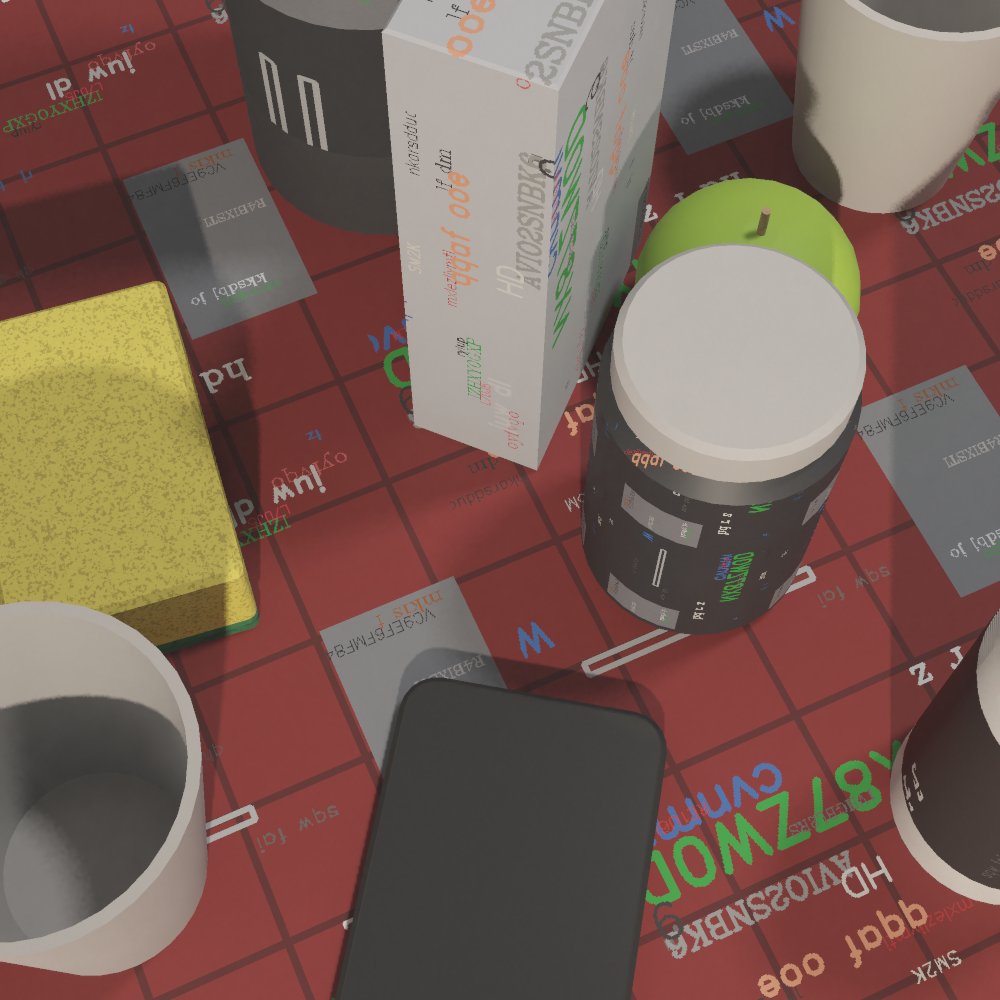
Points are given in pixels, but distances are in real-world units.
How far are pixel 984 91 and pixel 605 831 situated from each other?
0.773 ft

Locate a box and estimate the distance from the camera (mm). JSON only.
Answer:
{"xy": [517, 198], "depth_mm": 382}

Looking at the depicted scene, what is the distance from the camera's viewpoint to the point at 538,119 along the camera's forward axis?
1.162 feet

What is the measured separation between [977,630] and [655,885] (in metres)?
0.119

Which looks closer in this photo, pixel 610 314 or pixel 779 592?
pixel 779 592

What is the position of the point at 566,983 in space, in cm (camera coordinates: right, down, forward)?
(1.7, 12.3, 42.6)

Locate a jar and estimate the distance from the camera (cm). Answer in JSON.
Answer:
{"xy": [718, 434], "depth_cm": 38.1}

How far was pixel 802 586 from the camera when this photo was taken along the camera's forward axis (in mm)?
484

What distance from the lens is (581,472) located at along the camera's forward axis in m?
0.499

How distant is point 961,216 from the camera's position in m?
0.540

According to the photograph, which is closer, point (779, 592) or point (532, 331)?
point (532, 331)

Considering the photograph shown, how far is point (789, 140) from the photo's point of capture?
553mm

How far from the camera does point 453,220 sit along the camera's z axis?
0.400 meters

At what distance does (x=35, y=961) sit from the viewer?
1.207 feet

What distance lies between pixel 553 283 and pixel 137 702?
0.145 metres

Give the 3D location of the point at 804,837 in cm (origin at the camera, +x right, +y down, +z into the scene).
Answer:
(8.2, 9.1, 45.2)

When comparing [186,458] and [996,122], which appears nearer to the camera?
[186,458]

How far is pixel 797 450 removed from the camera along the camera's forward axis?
1.250ft

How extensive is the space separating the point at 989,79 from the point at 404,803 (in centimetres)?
26.0
